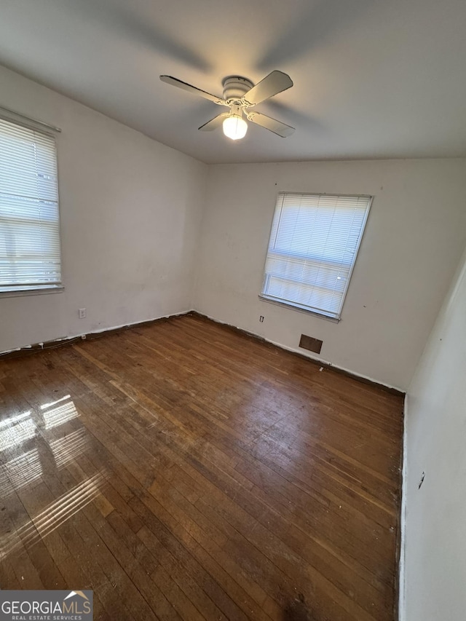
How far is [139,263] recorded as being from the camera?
335cm

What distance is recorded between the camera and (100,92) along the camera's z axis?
2.03m

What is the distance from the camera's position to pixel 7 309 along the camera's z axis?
89.7 inches

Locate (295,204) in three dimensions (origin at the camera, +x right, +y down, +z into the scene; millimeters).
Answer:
(832, -1405, 3123)

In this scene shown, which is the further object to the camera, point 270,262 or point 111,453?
point 270,262

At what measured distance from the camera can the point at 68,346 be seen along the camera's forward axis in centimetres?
278

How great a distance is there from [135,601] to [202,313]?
3575mm

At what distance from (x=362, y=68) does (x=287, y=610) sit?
269cm

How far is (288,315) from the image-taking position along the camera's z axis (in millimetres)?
3400

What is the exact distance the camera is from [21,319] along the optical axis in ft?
7.84

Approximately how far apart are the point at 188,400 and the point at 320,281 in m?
2.18

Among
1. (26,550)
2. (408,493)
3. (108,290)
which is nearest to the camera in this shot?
(26,550)

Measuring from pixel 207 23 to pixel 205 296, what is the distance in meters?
3.32

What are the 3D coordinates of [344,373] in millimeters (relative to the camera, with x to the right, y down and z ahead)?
(1432, 811, 3027)

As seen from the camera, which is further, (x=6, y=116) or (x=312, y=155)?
(x=312, y=155)

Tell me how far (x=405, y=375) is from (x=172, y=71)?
3.54 metres

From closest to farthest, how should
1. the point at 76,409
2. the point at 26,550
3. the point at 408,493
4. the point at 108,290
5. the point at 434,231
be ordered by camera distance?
the point at 26,550 → the point at 408,493 → the point at 76,409 → the point at 434,231 → the point at 108,290

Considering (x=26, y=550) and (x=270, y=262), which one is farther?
(x=270, y=262)

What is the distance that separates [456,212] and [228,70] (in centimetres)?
237

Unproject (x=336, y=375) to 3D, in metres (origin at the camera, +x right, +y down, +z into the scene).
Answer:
(1.31, 0.82, 3.00)

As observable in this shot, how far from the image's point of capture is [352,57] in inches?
49.1

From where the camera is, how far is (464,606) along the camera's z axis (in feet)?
2.05

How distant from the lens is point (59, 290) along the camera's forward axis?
2604mm
